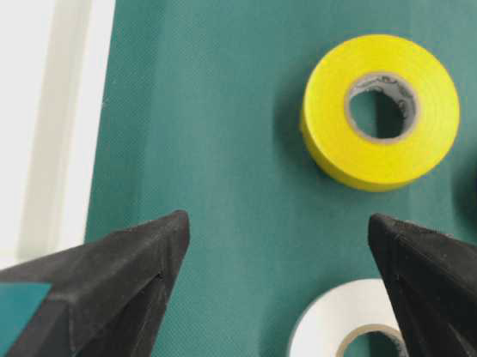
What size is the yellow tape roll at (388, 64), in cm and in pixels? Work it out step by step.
Physical size ≈ 7.6 cm
Opposite edges: (361, 189), (399, 38)
Apparent size = √((399 − 361)² + (189 − 38)²) = 156 px
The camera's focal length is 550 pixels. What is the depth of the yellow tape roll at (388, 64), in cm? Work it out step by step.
Distance = focal length × physical size ÷ apparent size = 550 × 7.6 ÷ 156 = 26.8 cm
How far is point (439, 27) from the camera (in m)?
0.29
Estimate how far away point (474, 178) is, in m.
0.27
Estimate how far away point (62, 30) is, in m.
0.27
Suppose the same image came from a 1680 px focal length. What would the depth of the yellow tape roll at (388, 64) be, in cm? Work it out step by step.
Distance = focal length × physical size ÷ apparent size = 1680 × 7.6 ÷ 156 = 81.8 cm
